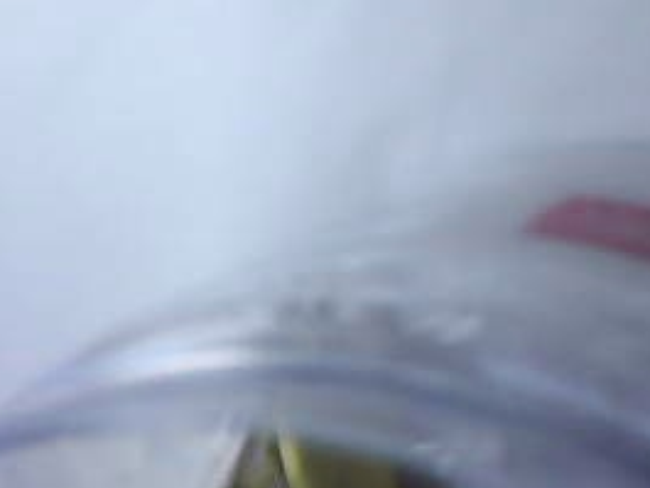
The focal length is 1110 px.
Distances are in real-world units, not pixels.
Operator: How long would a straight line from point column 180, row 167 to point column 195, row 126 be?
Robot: 6mm
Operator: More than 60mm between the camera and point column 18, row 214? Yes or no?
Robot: Yes.
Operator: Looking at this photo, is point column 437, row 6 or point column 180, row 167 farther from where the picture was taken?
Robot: Point column 180, row 167 is more distant.
